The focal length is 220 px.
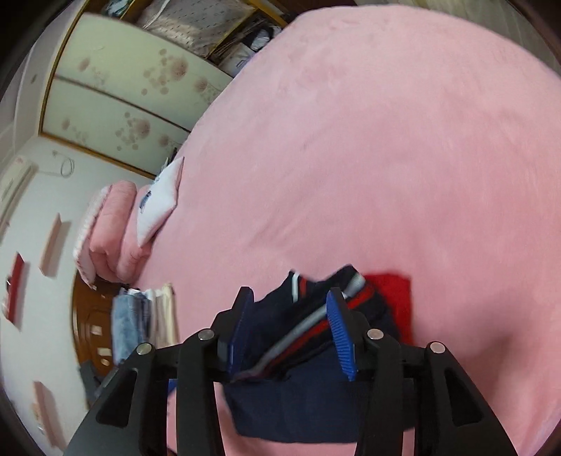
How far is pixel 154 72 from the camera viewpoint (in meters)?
1.49

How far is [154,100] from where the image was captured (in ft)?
5.85

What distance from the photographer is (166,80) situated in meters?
1.64

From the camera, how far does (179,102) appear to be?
76.41 inches

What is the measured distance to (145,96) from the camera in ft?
5.53
